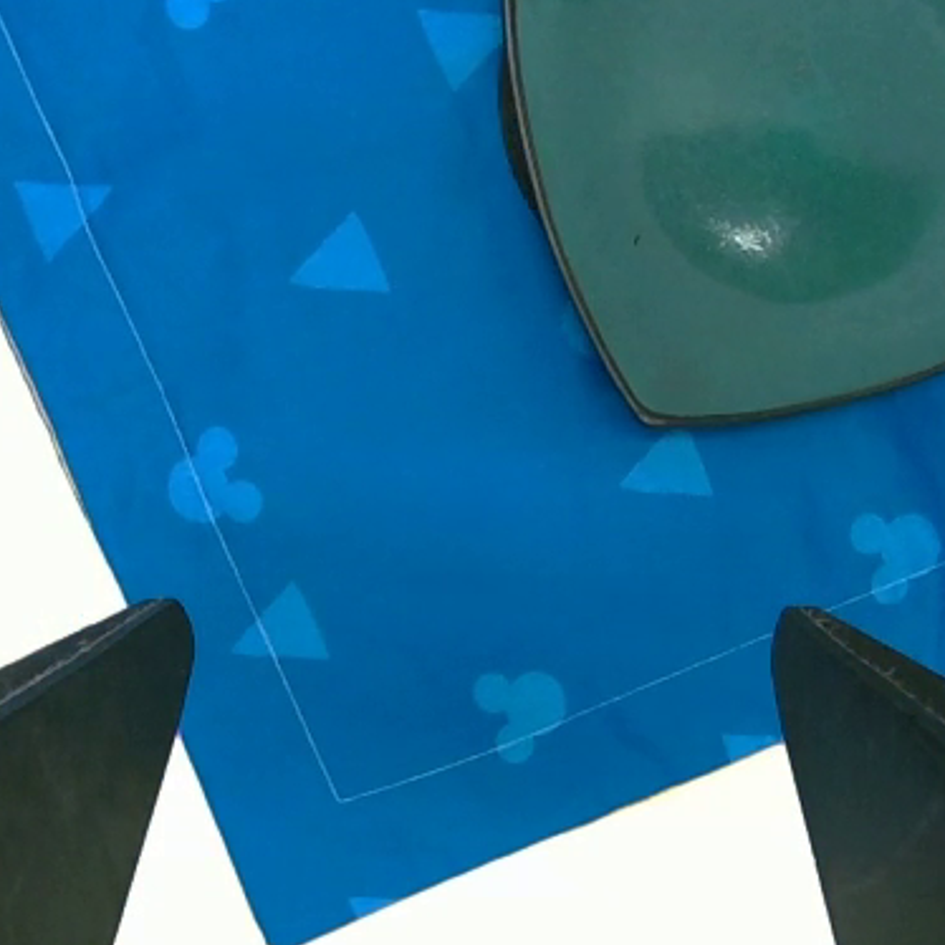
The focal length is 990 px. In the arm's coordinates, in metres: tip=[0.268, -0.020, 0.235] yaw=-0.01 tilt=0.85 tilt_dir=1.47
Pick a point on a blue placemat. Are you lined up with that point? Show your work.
Blue placemat: at (486, 600)
Going straight down, the gripper lands at: (444, 531)
Offset right in the image ~ 0.015 m
Offset up in the image ~ -0.025 m
Image right, in the arm's axes = (cos(yaw), sin(yaw)) = (cos(-0.01), sin(-0.01)) = (1.000, -0.010)
Image up, in the arm's axes = (-sin(yaw), cos(yaw)) = (0.010, 1.000)
Move = offset right * image right + offset up * image up = 0.015 * (1.000, -0.010) + (-0.025) * (0.010, 1.000) = (0.015, -0.025) m
Goal = tip + move = (0.268, -0.020) + (0.015, -0.025) = (0.283, -0.045) m
Distance to move = sqrt(0.015**2 + (-0.025)**2) = 0.029 m
Lined up (within 0.02 m)? 0.029 >= 0.02, so no
